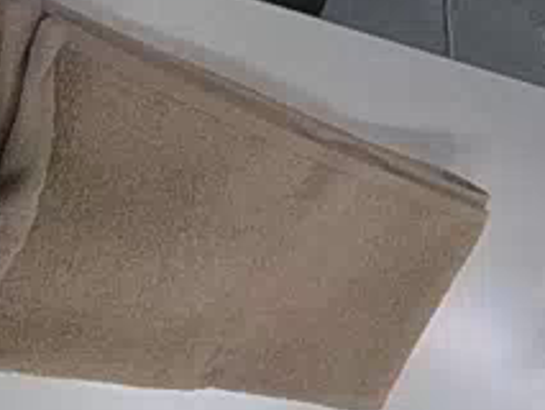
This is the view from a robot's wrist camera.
Of the spot at pixel (x=538, y=395) and the spot at pixel (x=323, y=334), the more distant from the viewpoint is the spot at pixel (x=538, y=395).
The distance between the lens and the spot at pixel (x=446, y=26) is 1.50 metres.
Of the spot at pixel (x=305, y=6) and the spot at pixel (x=16, y=16), the shallower in depth is the spot at pixel (x=16, y=16).
The estimated depth of the spot at pixel (x=530, y=67) from the camera is 1.77 metres.
